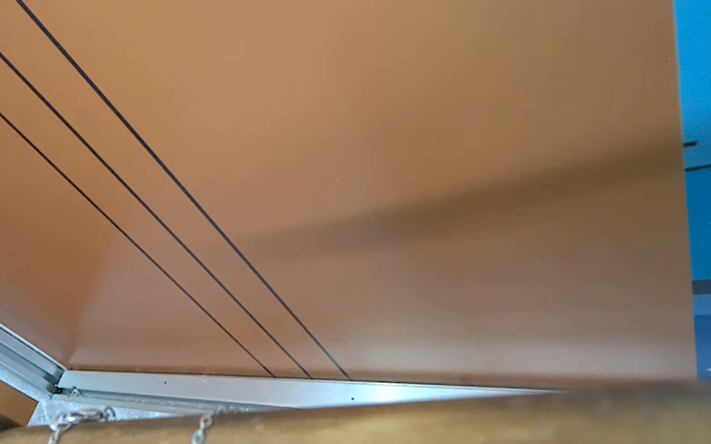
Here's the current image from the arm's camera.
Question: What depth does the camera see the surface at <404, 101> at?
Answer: 20.6 cm

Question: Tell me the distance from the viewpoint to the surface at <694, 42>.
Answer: 17.9 cm

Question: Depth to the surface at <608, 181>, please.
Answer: 22.2 cm

